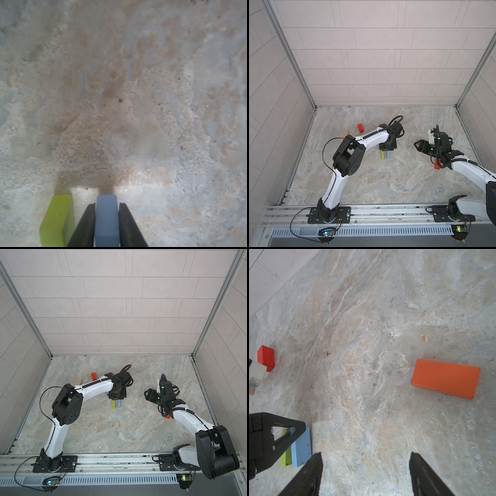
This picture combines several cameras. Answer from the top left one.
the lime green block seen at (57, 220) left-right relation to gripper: Left
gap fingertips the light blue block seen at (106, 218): 1 cm
